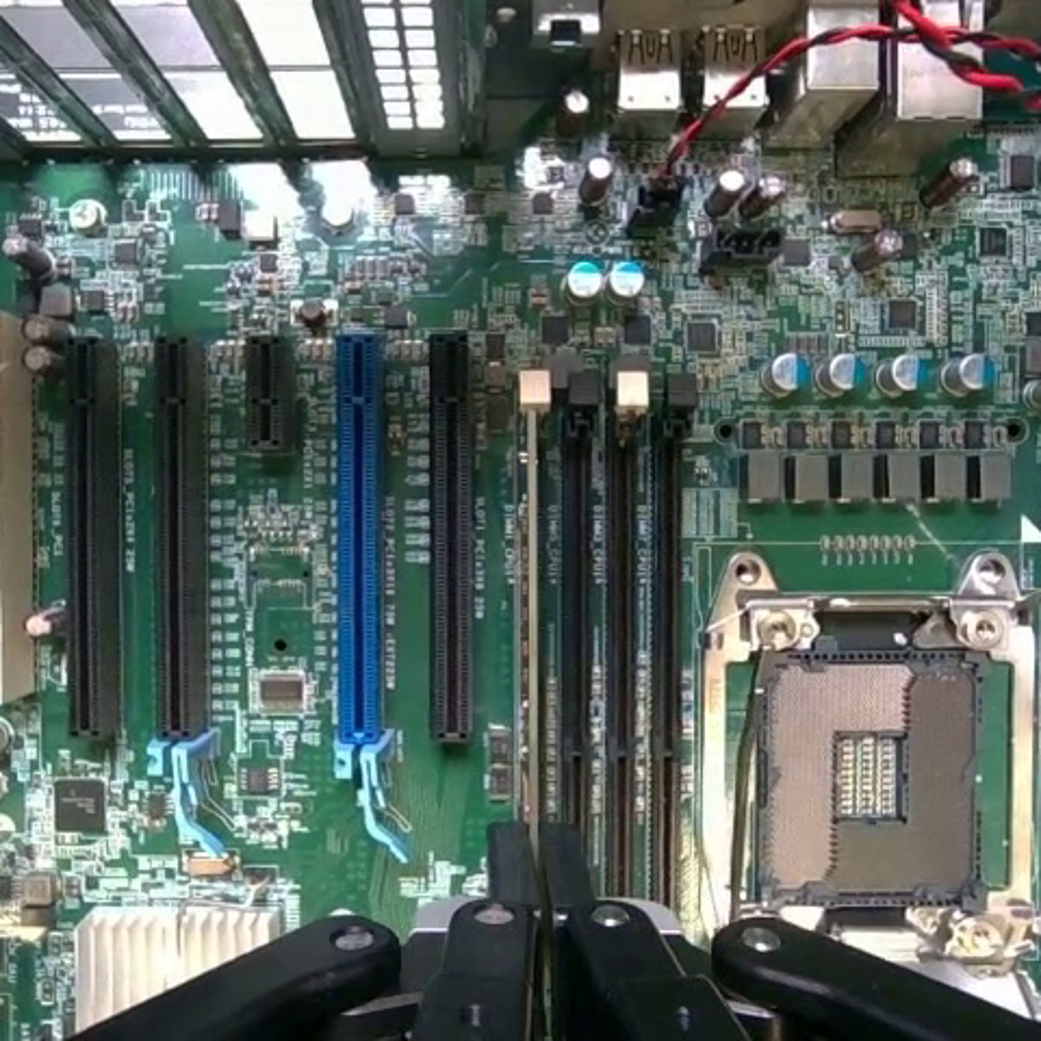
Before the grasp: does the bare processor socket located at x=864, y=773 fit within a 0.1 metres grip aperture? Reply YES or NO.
YES.

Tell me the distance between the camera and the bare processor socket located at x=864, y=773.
0.194 metres.

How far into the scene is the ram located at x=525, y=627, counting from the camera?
0.194 metres.

